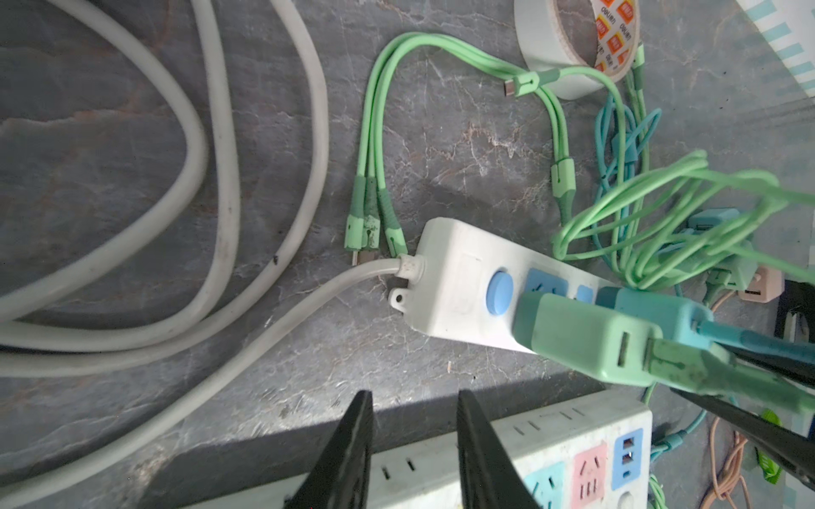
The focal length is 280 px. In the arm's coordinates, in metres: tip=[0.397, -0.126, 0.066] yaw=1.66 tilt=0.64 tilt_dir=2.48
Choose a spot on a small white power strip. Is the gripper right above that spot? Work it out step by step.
Small white power strip: pixel (454, 272)
Where the gripper would land: (365, 355)
Offset right in the image ~ 0.027 m
Offset up in the image ~ 0.040 m
Image right, in the arm's axes = (cos(yaw), sin(yaw)) = (cos(1.66), sin(1.66)) = (-0.089, 0.996)
Image up, in the arm's axes = (-sin(yaw), cos(yaw)) = (-0.996, -0.089)
Move = offset right * image right + offset up * image up = 0.027 * (-0.089, 0.996) + 0.040 * (-0.996, -0.089) = (-0.042, 0.023) m
New position = tip + move = (0.397, -0.126) + (-0.042, 0.023) = (0.355, -0.103) m
Distance to move = sqrt((-0.042)**2 + 0.023**2) = 0.048 m
Lined up (within 0.02 m)? 0.048 >= 0.02, so no
